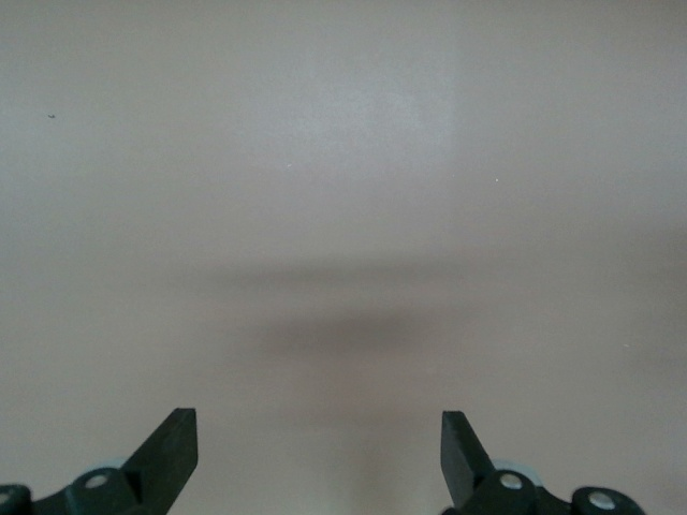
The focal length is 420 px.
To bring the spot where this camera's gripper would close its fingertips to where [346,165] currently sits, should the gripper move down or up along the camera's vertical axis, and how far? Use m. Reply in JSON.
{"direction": "up", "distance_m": 0.189}

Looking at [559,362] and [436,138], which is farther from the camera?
[559,362]

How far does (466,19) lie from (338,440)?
23.82 inches

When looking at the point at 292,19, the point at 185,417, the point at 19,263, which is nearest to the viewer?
the point at 185,417

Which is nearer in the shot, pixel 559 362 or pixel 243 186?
pixel 243 186

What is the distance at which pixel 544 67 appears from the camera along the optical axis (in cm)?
51.8

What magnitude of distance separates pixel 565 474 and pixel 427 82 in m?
0.62

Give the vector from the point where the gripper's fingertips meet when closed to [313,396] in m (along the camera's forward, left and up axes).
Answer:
(0.453, 0.039, -0.137)

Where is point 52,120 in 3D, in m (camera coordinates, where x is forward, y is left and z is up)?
(0.538, 0.385, 0.185)

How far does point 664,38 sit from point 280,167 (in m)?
0.50

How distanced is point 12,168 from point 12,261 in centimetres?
12.8

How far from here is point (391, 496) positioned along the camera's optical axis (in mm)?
652

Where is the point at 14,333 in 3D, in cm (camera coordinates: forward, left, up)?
(60.2, 48.5, -10.4)

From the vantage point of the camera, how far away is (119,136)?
542mm

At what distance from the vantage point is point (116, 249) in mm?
574

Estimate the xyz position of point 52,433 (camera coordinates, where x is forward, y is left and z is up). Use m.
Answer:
(0.636, 0.454, -0.265)

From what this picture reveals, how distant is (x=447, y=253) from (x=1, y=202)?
0.61 m

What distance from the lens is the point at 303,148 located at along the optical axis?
0.54 m

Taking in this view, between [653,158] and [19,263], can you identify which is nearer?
[653,158]

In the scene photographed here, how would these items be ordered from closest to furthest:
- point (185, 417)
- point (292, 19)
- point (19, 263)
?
point (185, 417) < point (292, 19) < point (19, 263)

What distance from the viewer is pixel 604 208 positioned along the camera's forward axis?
55.4 centimetres

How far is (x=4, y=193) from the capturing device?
0.56 metres

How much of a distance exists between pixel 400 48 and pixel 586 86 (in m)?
0.24

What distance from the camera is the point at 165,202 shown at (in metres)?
0.56

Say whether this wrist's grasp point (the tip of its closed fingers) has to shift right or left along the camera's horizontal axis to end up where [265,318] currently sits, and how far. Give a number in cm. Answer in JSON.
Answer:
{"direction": "left", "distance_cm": 10.5}

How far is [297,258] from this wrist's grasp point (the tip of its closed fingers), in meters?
0.42

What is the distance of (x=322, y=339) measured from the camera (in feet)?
1.96
